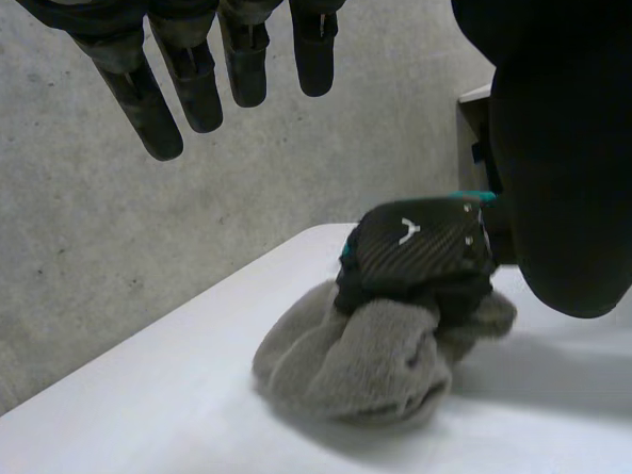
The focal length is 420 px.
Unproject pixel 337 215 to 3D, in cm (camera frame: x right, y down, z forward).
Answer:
(5.6, -5.5, 108.6)

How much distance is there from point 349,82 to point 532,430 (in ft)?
3.28

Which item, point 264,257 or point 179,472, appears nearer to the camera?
point 179,472

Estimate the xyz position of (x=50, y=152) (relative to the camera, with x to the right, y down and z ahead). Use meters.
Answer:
(-0.377, -0.120, 0.603)

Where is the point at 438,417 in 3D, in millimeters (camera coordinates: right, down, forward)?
(99, 146, 331)

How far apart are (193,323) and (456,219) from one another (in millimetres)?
485

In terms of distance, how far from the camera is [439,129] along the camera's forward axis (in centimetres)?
153.2

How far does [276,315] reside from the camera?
58.9 cm

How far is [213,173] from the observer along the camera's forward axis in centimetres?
80.6

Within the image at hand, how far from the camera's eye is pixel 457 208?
30.0 cm

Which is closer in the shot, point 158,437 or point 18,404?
point 158,437

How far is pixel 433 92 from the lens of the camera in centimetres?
149.2

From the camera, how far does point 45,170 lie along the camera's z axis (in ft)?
1.96

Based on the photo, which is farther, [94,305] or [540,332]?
[94,305]

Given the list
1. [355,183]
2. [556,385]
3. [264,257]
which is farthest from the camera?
[355,183]

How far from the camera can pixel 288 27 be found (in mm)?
956

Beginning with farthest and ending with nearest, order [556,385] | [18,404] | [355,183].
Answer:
[355,183]
[18,404]
[556,385]

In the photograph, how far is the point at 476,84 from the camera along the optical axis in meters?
1.81

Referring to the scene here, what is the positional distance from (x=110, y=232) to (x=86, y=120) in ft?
0.56

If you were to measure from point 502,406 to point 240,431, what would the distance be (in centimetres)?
22.9

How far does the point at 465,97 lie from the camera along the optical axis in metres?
1.65

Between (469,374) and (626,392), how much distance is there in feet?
0.38

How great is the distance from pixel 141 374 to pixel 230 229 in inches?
13.95
